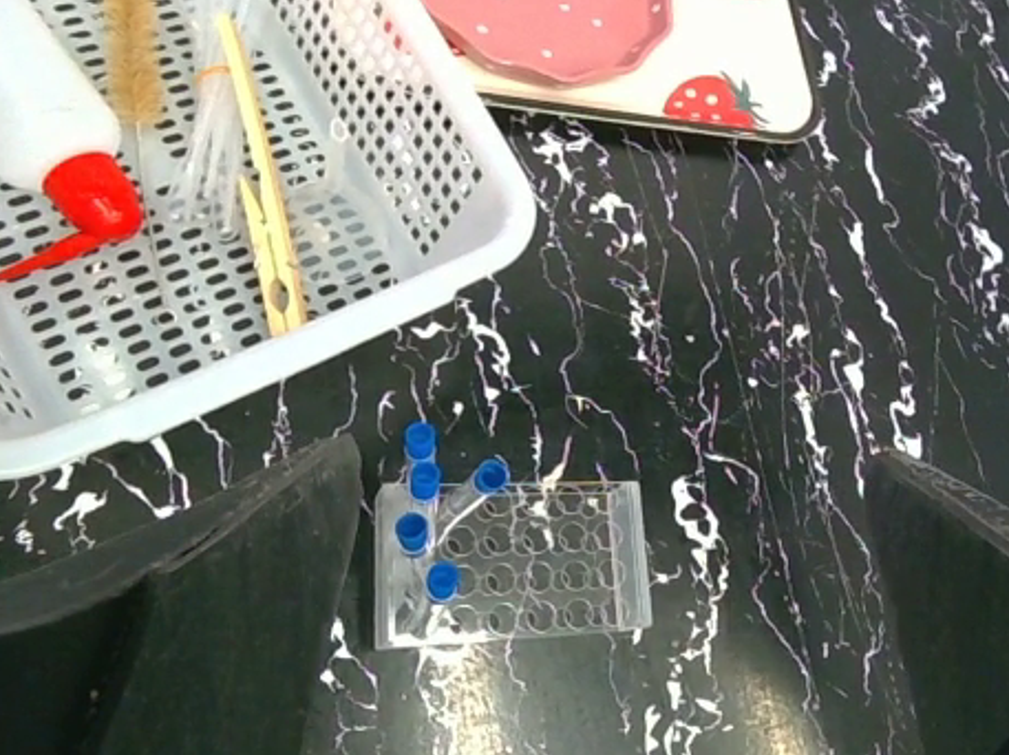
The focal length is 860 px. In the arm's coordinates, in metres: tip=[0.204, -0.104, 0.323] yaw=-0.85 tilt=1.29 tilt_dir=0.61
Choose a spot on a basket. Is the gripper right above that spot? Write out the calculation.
Basket: pixel (54, 367)
Spot straight below the gripper: (393, 620)
Gap right in the image ≈ -0.170 m
Gap up in the image ≈ 0.105 m
Image right, in the arm's axes = (cos(yaw), sin(yaw)) = (cos(-0.85), sin(-0.85)) = (0.660, -0.751)
Image up, in the arm's axes = (-sin(yaw), cos(yaw)) = (0.751, 0.660)
Move = gap right * image right + gap up * image up = -0.170 * (0.660, -0.751) + 0.105 * (0.751, 0.660) = (-0.033, 0.197) m
Target = tip + move = (0.204, -0.104) + (-0.033, 0.197) = (0.171, 0.093) m
Distance to move = sqrt((-0.033)^2 + 0.197^2) = 0.200 m
Lined up (within 0.02 m)? 0.200 >= 0.02, so no
